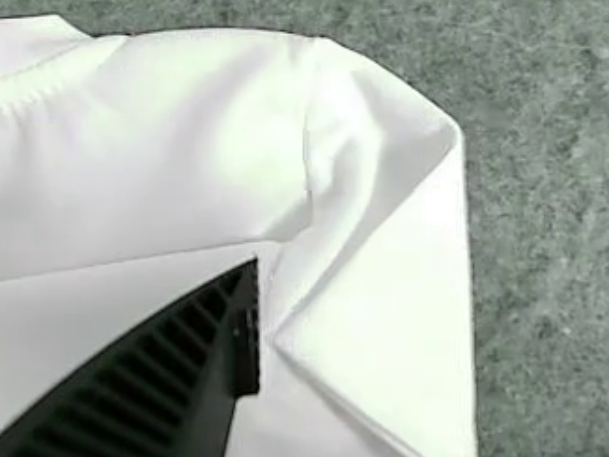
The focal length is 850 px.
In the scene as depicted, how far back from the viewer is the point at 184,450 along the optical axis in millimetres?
98

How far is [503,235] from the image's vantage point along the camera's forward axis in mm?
194

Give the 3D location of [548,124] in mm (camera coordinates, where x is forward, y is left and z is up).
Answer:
(193, -55, 24)

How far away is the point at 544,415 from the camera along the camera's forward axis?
0.647 feet

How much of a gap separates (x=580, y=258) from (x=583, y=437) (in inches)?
1.58

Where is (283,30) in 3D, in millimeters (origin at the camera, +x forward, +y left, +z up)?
(187, 5, 44)

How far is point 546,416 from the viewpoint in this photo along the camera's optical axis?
19.7cm

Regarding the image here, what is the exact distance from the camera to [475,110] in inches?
7.53

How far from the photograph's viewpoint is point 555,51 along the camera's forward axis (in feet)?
0.63

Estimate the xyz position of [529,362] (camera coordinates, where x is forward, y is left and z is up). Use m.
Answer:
(0.196, -0.051, -0.030)

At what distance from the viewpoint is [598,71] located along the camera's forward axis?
193mm

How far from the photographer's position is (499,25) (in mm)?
191

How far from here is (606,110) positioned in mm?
194

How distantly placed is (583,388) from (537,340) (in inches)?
0.60
